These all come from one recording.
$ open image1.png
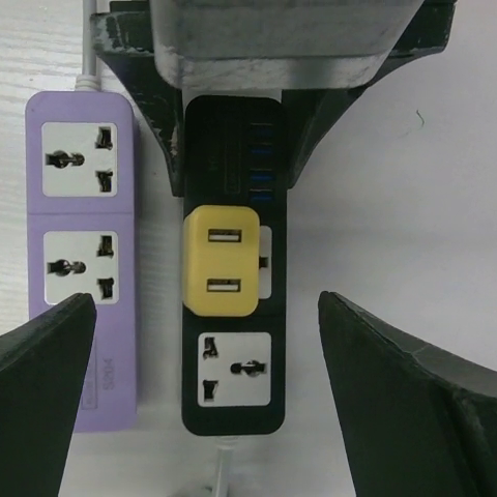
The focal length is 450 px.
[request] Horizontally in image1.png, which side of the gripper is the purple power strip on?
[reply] left
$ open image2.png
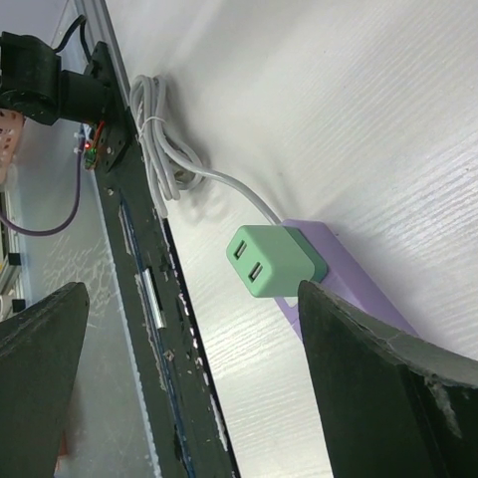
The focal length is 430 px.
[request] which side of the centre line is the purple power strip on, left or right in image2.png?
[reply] right
